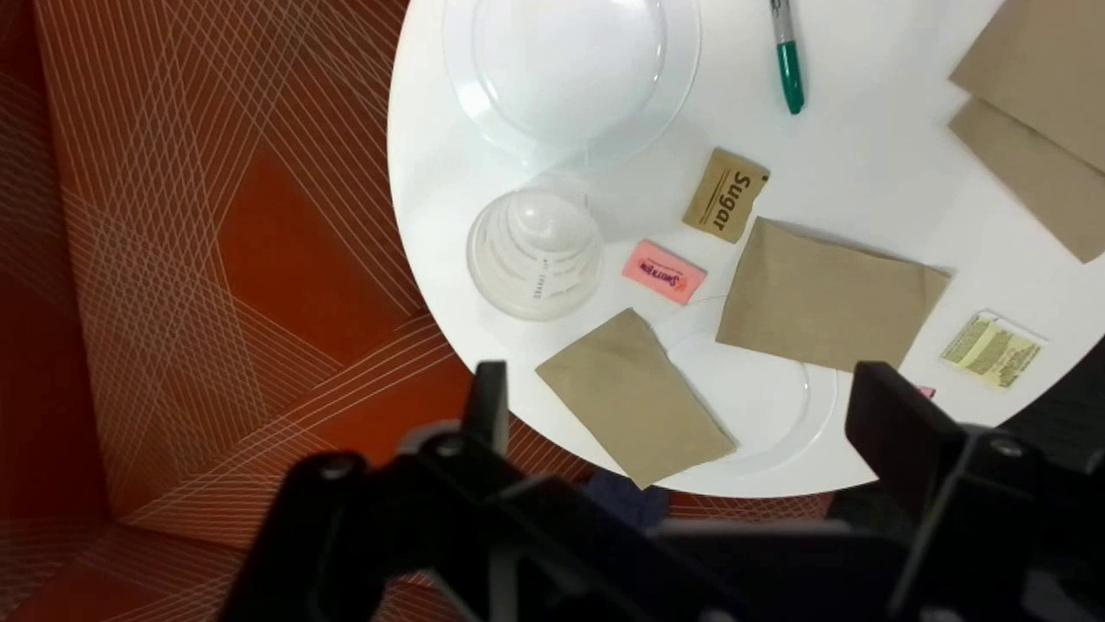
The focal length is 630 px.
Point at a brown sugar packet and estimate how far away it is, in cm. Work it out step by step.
Pixel: (727, 194)
Opposite edges: (709, 234), (743, 158)
Span in the image = sqrt((743 - 709)^2 + (234 - 158)^2) = 83 px
Real span: about 6.3 cm
Distance from the camera = focal length * real span / span in the image = 630 * 6.3 / 83 = 47.8 cm
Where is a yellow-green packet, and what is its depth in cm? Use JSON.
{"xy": [993, 350], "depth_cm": 52.4}
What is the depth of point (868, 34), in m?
0.443
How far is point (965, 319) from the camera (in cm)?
51.9
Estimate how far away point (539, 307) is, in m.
0.552
